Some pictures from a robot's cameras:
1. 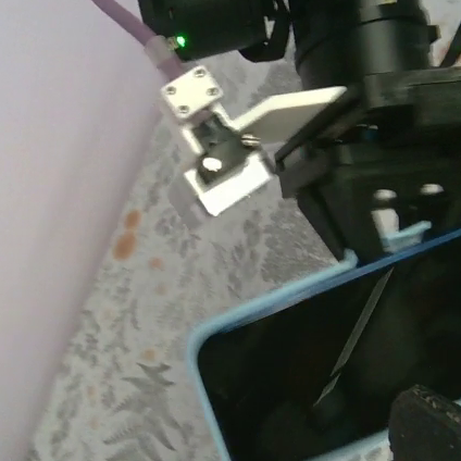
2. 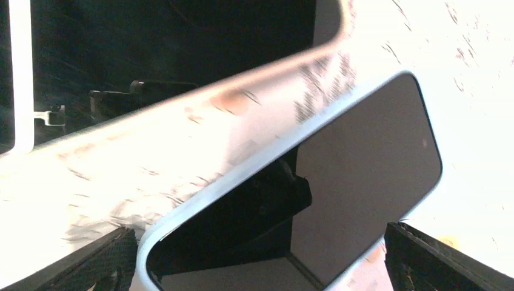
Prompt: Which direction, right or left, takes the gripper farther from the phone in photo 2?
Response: Left.

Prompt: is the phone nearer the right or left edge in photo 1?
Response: Right.

